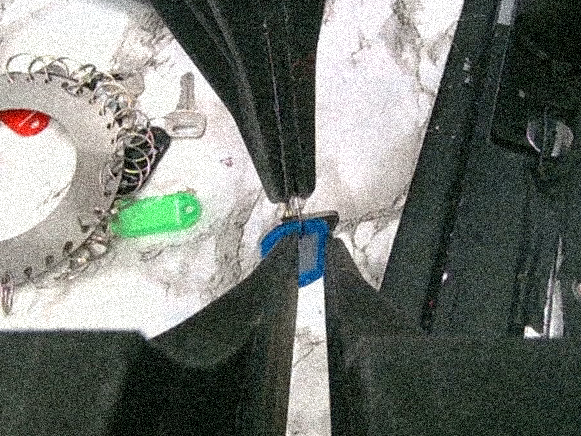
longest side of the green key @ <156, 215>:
2 inches
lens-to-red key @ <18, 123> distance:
12 inches
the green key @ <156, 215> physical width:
1 inch
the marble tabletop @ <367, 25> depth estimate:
14 inches
